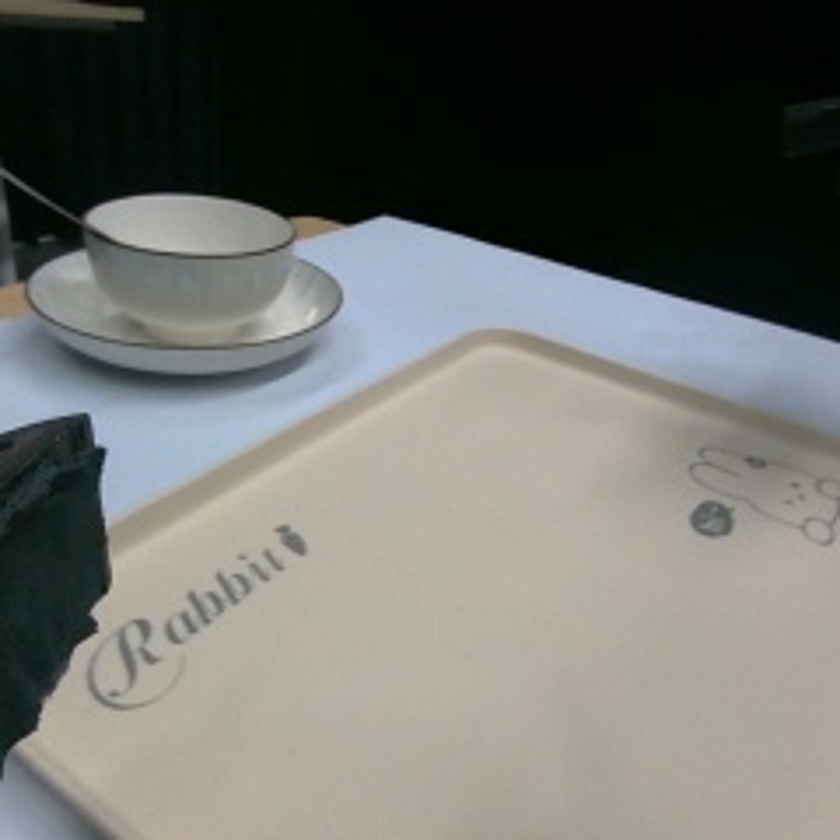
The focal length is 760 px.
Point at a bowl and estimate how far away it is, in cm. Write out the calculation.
Position in the image: (211, 260)
Edges: (92, 269), (292, 269)
Apparent span = 292 - 92 = 200 px
Physical span ≈ 10.4 cm
Depth = focal length × physical span / apparent span = 760 × 10.4 / 200 = 39.5 cm
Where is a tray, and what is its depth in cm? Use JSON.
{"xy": [481, 621], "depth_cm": 27.6}
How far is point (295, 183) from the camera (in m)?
1.649
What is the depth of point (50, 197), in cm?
236.3
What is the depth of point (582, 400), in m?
0.446
